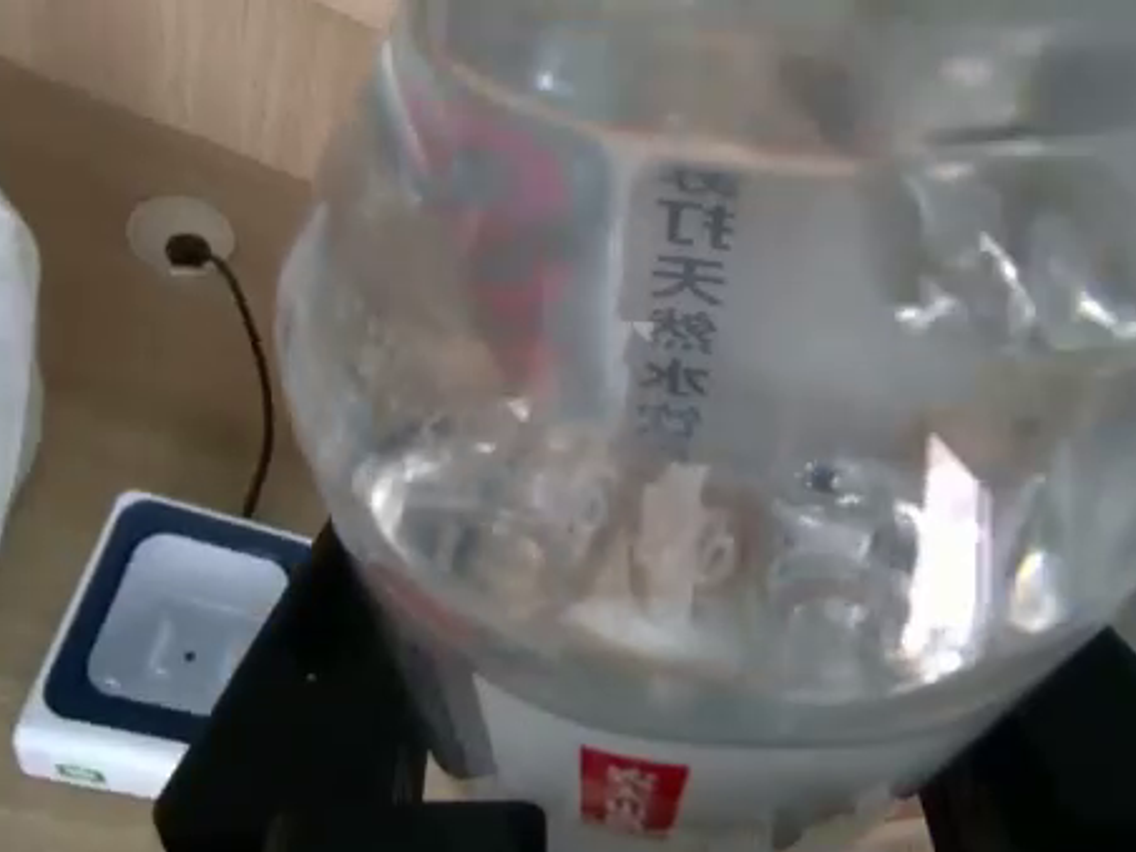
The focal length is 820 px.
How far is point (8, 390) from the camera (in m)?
0.341
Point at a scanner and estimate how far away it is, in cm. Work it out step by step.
Location: (159, 642)
Edges: (95, 787), (216, 514)
Apparent span = sqrt((216 - 95)^2 + (787 - 514)^2) = 299 px
Physical span: about 12.1 cm
Distance = focal length * physical span / apparent span = 820 * 12.1 / 299 = 33.2 cm
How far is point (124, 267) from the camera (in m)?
0.462
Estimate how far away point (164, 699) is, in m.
0.335
